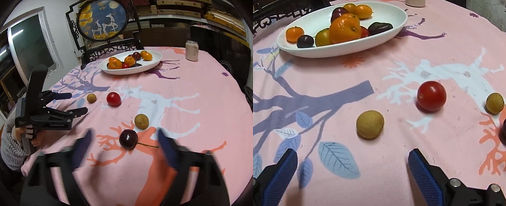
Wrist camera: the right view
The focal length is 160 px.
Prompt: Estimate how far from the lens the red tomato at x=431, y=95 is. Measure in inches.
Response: Approx. 5.8 inches.

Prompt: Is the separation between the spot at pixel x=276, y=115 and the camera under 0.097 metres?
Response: No.

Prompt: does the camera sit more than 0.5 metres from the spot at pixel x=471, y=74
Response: No.

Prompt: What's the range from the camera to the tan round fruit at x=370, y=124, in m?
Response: Approx. 0.134 metres.

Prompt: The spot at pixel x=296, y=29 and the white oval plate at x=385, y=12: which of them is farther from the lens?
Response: The white oval plate at x=385, y=12.

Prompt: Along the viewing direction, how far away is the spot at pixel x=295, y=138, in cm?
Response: Approx. 14.1 centimetres.

